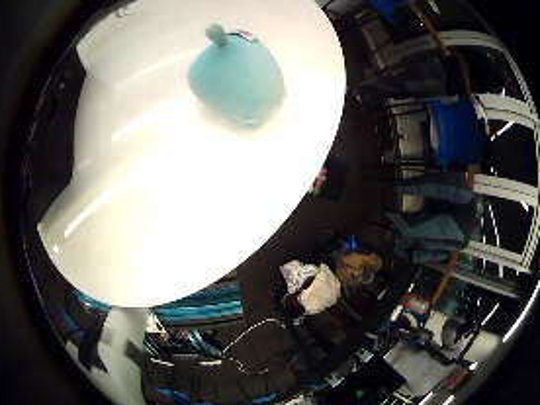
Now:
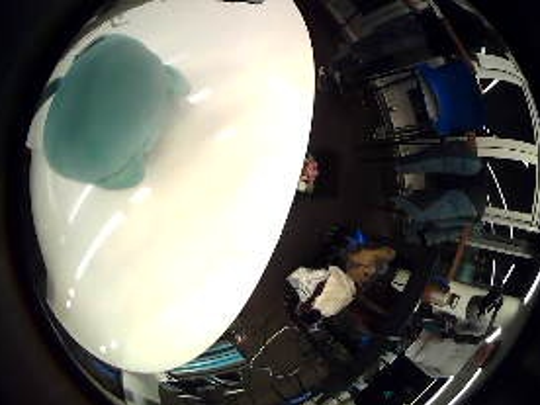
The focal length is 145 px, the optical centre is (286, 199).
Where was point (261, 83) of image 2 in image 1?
[315, 100]
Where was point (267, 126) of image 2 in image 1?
[315, 125]
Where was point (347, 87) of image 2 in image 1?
[366, 108]
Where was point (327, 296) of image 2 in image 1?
[314, 292]
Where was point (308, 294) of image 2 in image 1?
[296, 286]
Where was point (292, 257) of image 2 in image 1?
[289, 248]
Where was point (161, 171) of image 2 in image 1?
[259, 129]
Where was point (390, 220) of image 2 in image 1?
[383, 238]
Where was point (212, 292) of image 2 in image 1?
[262, 210]
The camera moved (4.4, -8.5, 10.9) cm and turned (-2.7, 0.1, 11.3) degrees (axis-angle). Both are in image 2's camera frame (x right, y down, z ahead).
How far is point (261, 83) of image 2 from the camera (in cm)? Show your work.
In image 1: (315, 100)
Lens distortion: too large to triangulate
Depth: about 12.9 cm
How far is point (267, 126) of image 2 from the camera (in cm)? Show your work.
In image 1: (315, 125)
Lens distortion: too large to triangulate
Depth: about 13.9 cm
